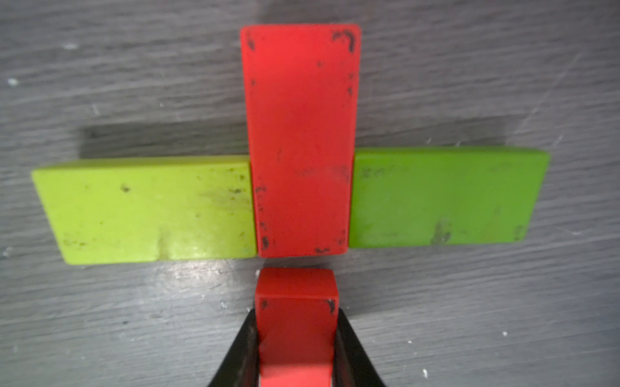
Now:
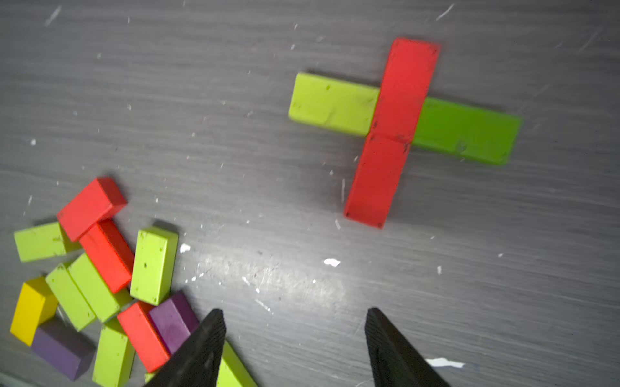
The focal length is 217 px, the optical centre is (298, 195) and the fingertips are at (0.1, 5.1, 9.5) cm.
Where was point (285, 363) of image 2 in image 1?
out of view
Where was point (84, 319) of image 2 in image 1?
out of view
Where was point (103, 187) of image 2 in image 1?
out of view
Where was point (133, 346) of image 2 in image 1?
out of view
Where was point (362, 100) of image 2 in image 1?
[218, 195]
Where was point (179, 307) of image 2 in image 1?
out of view
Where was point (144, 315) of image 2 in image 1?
out of view
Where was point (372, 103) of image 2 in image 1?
[242, 196]
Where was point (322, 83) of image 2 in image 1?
[107, 180]
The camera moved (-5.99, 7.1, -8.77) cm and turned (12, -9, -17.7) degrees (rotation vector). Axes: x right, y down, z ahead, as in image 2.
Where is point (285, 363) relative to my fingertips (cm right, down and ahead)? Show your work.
Same point in image 1: out of view, so can't triangulate
Depth ≈ 19.6 cm
Right of the camera ≈ -1.2 cm
Down from the camera ≈ 14.2 cm
From the fingertips = (right, down, depth) - fingertips = (-1.2, 14.2, 19.6) - (0.1, 5.1, 9.5) = (-1.3, 9.1, 10.1) cm
Between the fingers? no
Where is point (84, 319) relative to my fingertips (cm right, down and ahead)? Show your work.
Same point in image 1: out of view, so can't triangulate
Depth ≈ 21.7 cm
Right of the camera ≈ -21.5 cm
Down from the camera ≈ 11.6 cm
From the fingertips = (right, down, depth) - fingertips = (-21.5, 11.6, 21.7) - (0.1, 5.1, 9.5) = (-21.6, 6.5, 12.2) cm
Between the fingers? no
